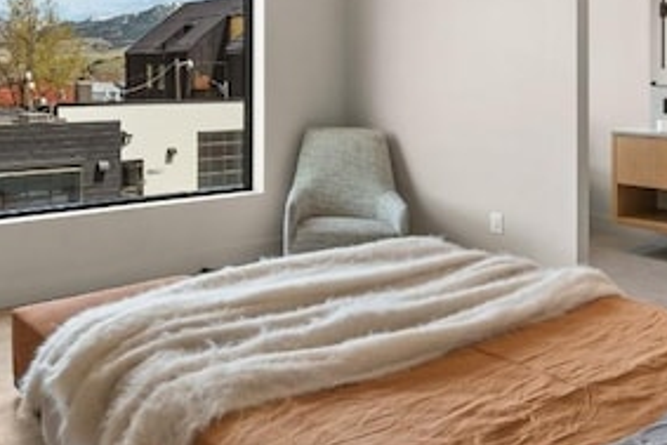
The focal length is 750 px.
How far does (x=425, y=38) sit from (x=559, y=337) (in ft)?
8.82

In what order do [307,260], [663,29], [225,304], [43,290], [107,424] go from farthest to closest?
1. [663,29]
2. [43,290]
3. [307,260]
4. [225,304]
5. [107,424]

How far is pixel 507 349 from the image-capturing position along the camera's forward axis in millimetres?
2182

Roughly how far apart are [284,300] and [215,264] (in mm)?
2276

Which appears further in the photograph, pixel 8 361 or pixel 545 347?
pixel 8 361

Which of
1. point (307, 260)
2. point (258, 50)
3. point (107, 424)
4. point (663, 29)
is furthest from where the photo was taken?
point (663, 29)

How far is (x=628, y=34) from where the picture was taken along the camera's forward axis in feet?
19.1

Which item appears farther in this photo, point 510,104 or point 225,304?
point 510,104

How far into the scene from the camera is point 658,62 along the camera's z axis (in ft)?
19.6

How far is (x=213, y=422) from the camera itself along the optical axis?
163 centimetres

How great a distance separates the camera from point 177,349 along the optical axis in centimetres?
192

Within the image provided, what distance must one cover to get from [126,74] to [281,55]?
39.2 inches

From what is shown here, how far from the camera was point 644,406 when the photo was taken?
1880 mm

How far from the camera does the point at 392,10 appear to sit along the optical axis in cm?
471

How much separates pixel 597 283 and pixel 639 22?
3.77 metres

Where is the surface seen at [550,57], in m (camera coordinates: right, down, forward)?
(1.08, -0.86, 4.07)

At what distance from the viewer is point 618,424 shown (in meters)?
1.77

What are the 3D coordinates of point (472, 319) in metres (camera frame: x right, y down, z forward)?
(0.37, 0.26, 2.26)

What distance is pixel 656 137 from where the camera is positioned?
5282mm

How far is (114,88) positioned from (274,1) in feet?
3.78

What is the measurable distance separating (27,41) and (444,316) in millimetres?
2674

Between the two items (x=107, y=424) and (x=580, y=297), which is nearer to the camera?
(x=107, y=424)

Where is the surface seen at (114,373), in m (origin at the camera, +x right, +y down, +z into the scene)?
(-0.55, 0.38, 1.84)
